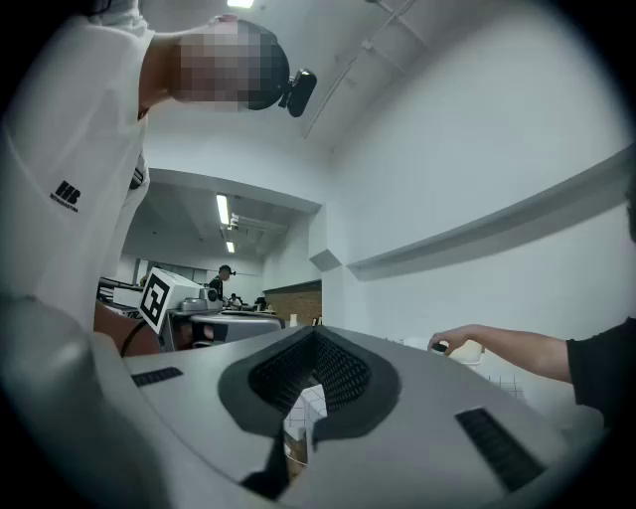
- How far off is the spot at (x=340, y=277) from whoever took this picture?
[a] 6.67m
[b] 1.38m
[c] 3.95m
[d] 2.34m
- [b]
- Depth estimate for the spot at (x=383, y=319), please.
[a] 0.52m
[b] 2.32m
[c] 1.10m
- [c]
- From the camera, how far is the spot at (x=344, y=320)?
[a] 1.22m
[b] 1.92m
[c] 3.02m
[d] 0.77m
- [a]
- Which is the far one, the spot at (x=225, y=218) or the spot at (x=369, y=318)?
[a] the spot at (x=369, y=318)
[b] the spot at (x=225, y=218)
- [b]
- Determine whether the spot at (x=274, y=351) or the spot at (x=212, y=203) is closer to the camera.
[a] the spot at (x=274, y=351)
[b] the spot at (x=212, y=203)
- [a]
